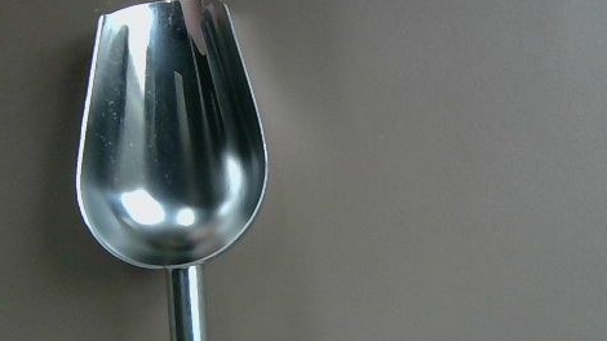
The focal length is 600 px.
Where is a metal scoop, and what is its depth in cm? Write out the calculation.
Location: (171, 154)
Edge pixels: (82, 217), (239, 235)
Size in pixels = √((239 - 82)² + (235 - 217)²) = 158 px
True size ≈ 7.8 cm
Distance = focal length · true size / size in pixels = 600 · 7.8 / 158 = 29.6 cm
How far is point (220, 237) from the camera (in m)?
0.298
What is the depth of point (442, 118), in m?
0.329
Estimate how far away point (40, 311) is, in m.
0.340
